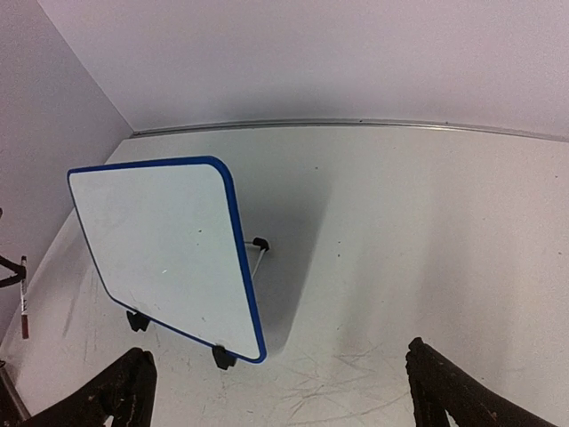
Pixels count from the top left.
Operator: the depth at the spot at pixel 113,411? Measure in inches.
Robot: Approximately 2.6 inches
Operator: Estimate the distance between the camera and the spot at pixel 289,258. Measure in inches.
Robot: Approximately 15.3 inches
Operator: distance camera the spot at pixel 52,22
Measure in inches.
Robot: Approximately 21.4 inches
Operator: The spot at pixel 376,155 is how far from the camera? Measure in inches.
Robot: Approximately 17.2 inches
Operator: How far does the spot at pixel 40,133 lie from the point of view of this shot? Measure in inches.
Robot: Approximately 23.6 inches
Operator: I'd like the distance from the camera to the spot at pixel 118,294. Measure in inches.
Robot: Approximately 15.8 inches
Operator: From the camera's point of view, is the spot at pixel 94,66 more than 40 inches away? Answer yes or no.
Robot: No
Operator: Judging from the image, how far is the spot at pixel 94,66 from the spot at pixel 118,294? Measure in inches.
Robot: Approximately 24.5 inches
